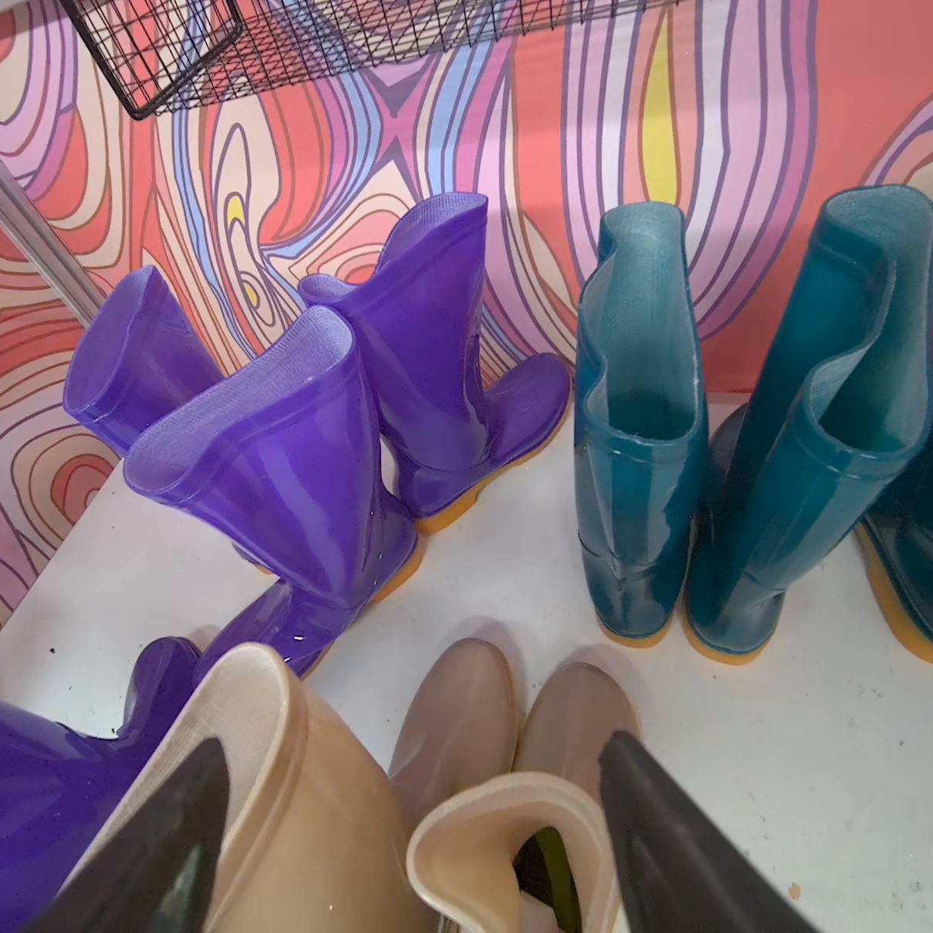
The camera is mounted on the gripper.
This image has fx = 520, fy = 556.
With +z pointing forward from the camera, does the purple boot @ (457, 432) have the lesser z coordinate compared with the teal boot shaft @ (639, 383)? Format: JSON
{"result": "no"}

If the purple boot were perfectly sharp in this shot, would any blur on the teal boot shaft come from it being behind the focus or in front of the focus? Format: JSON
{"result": "in front of the focus"}

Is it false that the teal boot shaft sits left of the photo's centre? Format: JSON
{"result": "yes"}

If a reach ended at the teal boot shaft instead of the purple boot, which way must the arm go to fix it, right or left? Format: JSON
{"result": "left"}

